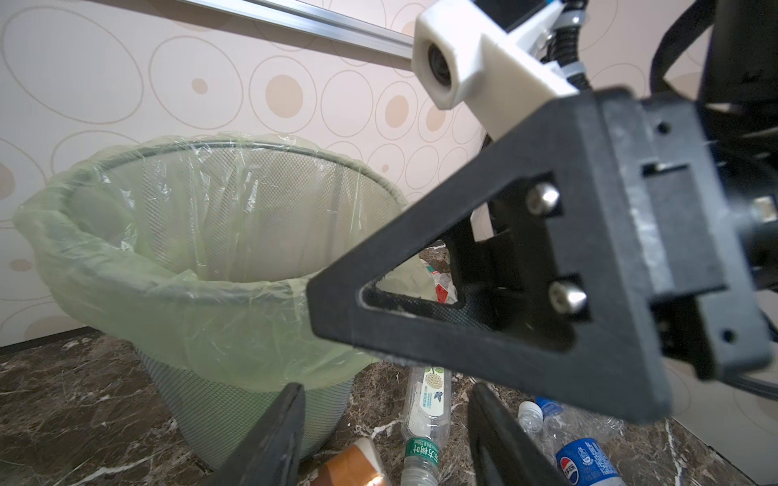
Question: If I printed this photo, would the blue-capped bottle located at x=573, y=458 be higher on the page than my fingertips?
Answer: no

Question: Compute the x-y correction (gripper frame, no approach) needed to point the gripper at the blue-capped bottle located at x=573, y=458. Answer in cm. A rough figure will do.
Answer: right by 24 cm, then down by 30 cm

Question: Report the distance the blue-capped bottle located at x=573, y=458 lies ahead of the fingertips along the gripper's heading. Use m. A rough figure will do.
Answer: 0.13 m

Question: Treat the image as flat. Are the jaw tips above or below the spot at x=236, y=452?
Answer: above

